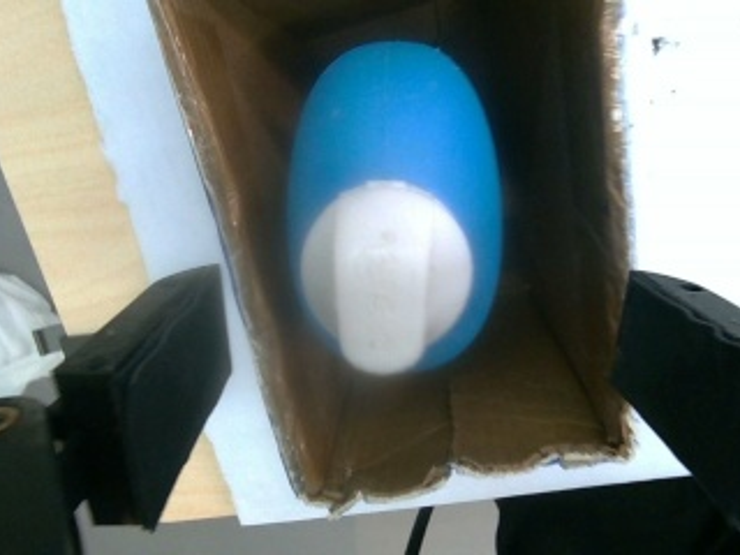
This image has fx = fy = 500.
Depth reading at the box floor located at (507, 405)?
A) 2 inches B) 4 inches C) 7 inches
=> C
Looking at this photo, what's the depth of the blue bottle located at (398, 197)?
A) 7 inches B) 10 inches C) 5 inches D) 4 inches
=> D
Could you estimate how far the point at (653, 188) is from the camera?
A) 4 inches B) 7 inches C) 3 inches D) 11 inches
=> D
I need to know: is the point at (574, 380) nearer the camera than the white cap located at (385, 278) is?
A) Yes B) No
=> B
Please determine how far apart the blue bottle located at (398, 197) and the box floor located at (507, 405) are. No need to be exact.
=> 4 inches.
